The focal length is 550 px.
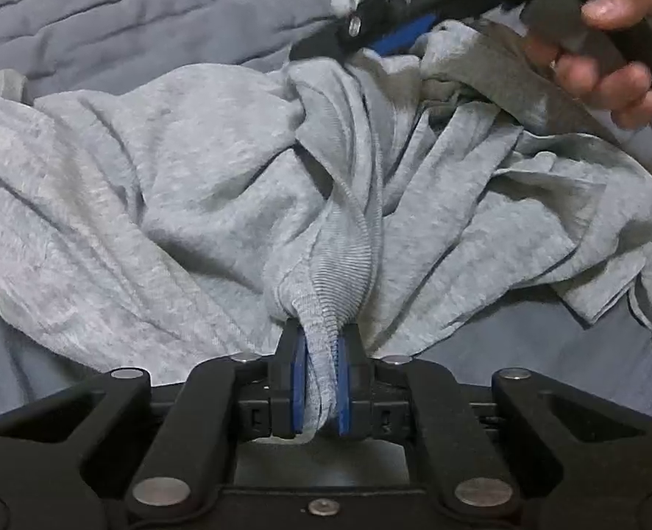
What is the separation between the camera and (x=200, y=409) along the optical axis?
8.5 cm

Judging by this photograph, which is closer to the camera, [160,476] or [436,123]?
[160,476]

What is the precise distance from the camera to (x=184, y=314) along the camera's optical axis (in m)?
0.186

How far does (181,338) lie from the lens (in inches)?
7.25

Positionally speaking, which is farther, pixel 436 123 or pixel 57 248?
pixel 436 123

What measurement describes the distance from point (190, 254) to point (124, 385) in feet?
0.377

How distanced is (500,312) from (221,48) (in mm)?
228

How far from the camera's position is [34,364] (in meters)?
0.192

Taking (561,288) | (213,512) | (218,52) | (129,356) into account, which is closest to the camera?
(213,512)

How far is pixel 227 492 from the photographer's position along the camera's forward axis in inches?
2.55

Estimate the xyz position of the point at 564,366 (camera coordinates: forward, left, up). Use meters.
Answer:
(0.243, -0.113, -0.051)

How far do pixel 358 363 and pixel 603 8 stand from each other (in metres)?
0.171

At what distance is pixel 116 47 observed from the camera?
1.007 feet

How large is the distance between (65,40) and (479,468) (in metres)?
0.344

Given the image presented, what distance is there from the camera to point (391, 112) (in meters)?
0.246

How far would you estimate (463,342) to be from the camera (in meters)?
0.240

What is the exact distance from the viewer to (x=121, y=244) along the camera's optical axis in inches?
7.62

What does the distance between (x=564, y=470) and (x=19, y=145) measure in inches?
8.47

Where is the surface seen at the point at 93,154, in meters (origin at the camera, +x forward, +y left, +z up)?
(0.222, 0.102, 0.046)

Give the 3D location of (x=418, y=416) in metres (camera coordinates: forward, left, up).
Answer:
(0.085, -0.015, -0.024)

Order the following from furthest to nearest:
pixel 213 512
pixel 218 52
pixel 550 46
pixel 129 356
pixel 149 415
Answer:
pixel 218 52
pixel 550 46
pixel 129 356
pixel 149 415
pixel 213 512

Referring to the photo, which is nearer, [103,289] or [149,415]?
[149,415]

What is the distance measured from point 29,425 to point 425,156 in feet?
0.726
